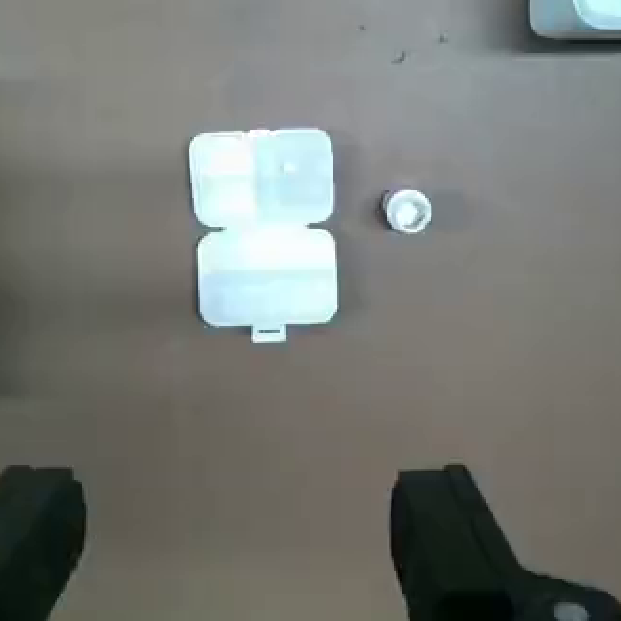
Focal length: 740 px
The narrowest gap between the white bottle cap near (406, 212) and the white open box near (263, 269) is 3.9 cm.
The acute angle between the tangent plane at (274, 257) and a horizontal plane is 3 degrees.
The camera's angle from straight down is 16 degrees.
